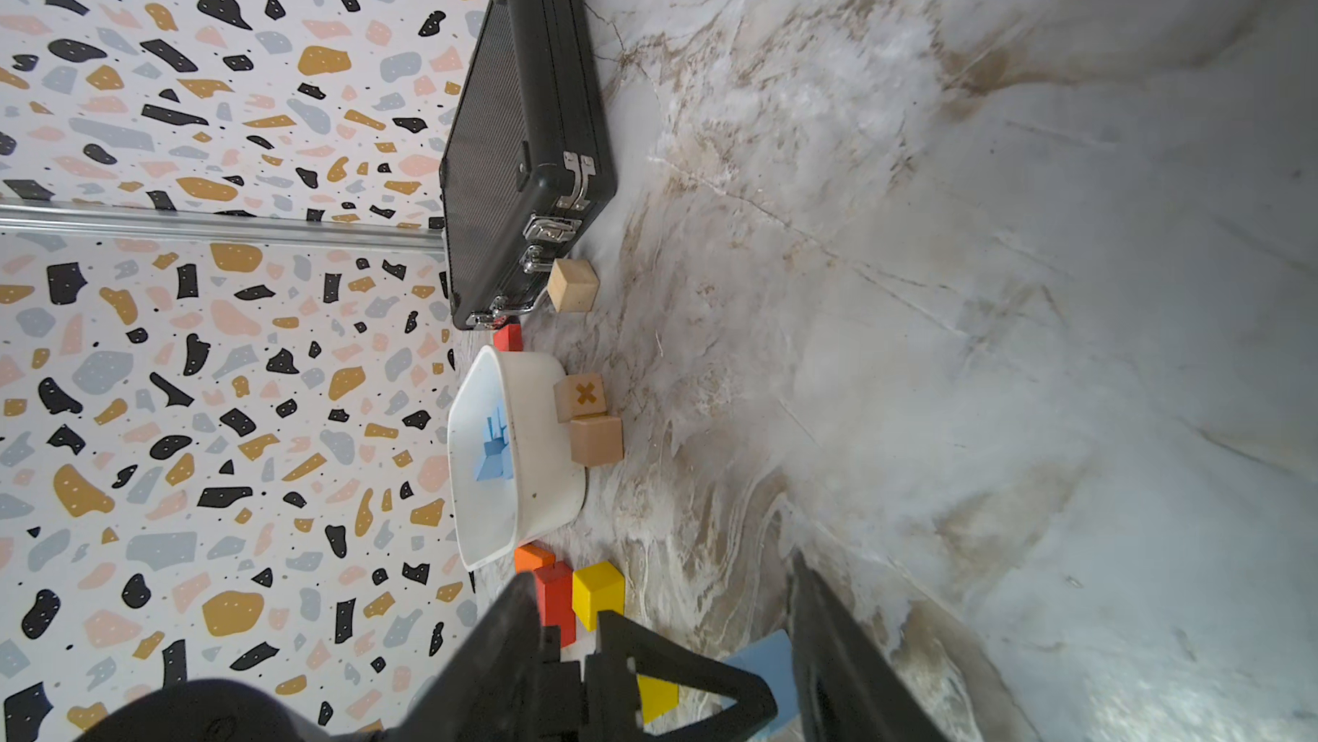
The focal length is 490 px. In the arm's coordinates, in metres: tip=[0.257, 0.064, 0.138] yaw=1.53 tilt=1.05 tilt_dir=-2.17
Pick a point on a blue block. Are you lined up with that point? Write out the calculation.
Blue block: pixel (765, 658)
Spot straight below the gripper: (976, 485)
Gap right in the image ≈ -0.082 m
Gap up in the image ≈ -0.093 m
Image right, in the arm's axes = (cos(yaw), sin(yaw)) = (cos(1.53), sin(1.53)) = (0.041, 0.999)
Image up, in the arm's axes = (-sin(yaw), cos(yaw)) = (-0.999, 0.041)
Move = gap right × image right + gap up × image up = -0.082 × (0.041, 0.999) + (-0.093) × (-0.999, 0.041) = (0.090, -0.086) m
Goal = tip + move = (0.257, 0.064) + (0.090, -0.086) = (0.347, -0.022) m
Length of the move = √(0.090² + (-0.086)²) = 0.124 m
Lined up (within 0.02 m)? 0.124 ≥ 0.02, so no
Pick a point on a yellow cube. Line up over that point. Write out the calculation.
Yellow cube: pixel (597, 583)
Spot straight below the gripper: (976, 485)
Gap right in the image ≈ -0.249 m
Gap up in the image ≈ -0.128 m
Image right, in the arm's axes = (cos(yaw), sin(yaw)) = (cos(1.53), sin(1.53)) = (0.041, 0.999)
Image up, in the arm's axes = (-sin(yaw), cos(yaw)) = (-0.999, 0.041)
Move = gap right × image right + gap up × image up = -0.249 × (0.041, 0.999) + (-0.128) × (-0.999, 0.041) = (0.118, -0.254) m
Goal = tip + move = (0.257, 0.064) + (0.118, -0.254) = (0.375, -0.190) m
Length of the move = √(0.118² + (-0.254)²) = 0.280 m
Lined up already (within 0.02 m)? 0.280 ≥ 0.02, so no
